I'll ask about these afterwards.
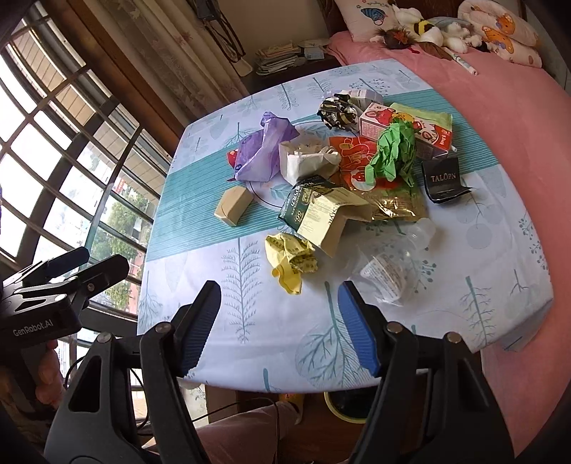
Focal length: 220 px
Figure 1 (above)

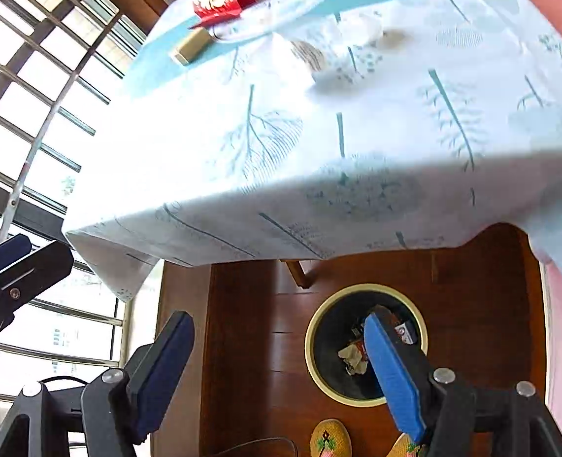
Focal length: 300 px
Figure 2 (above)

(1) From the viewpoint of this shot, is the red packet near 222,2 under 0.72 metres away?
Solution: yes
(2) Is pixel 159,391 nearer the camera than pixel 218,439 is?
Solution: yes
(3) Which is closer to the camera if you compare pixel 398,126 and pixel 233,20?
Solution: pixel 398,126
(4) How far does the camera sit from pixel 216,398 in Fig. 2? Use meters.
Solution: 0.921 metres
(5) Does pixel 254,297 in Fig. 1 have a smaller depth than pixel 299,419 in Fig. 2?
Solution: yes
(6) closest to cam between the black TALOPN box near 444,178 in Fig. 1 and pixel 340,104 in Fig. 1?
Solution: the black TALOPN box near 444,178 in Fig. 1
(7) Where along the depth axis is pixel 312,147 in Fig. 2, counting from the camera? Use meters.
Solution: 0.230 metres
